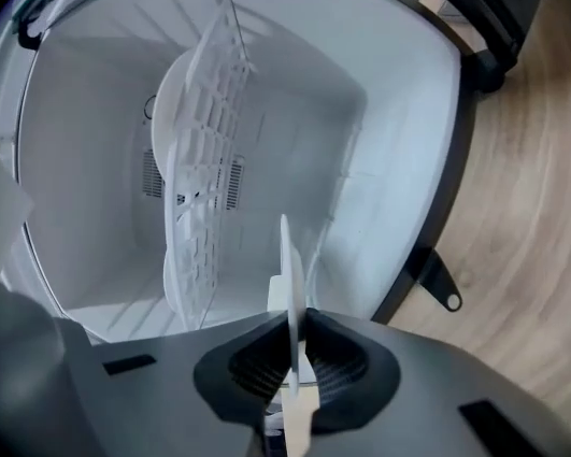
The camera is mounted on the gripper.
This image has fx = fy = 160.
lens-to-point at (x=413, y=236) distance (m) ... 0.091
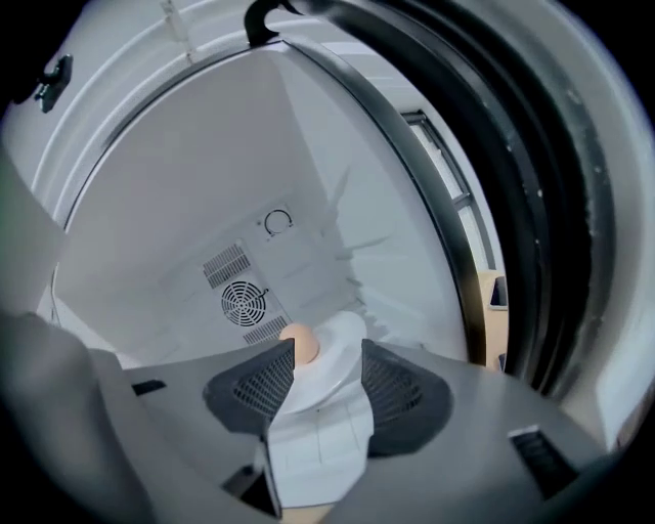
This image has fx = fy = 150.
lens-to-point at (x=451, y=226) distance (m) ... 0.058
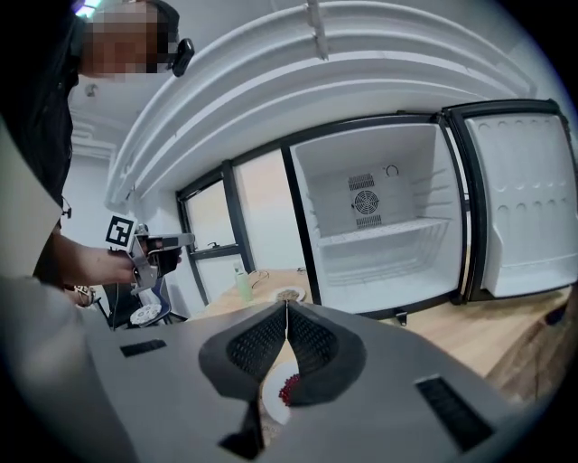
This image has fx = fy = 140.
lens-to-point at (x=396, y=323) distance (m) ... 0.251
